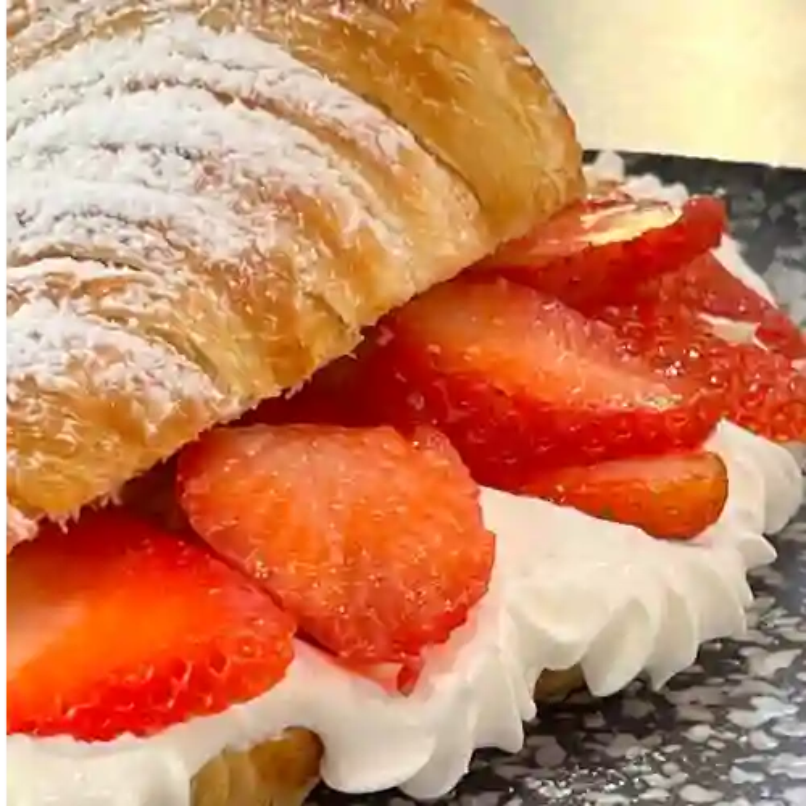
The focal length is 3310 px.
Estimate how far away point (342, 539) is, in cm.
30.1
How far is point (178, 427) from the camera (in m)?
0.298
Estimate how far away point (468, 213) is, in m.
0.331
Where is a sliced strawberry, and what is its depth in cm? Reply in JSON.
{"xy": [521, 382], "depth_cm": 33.3}
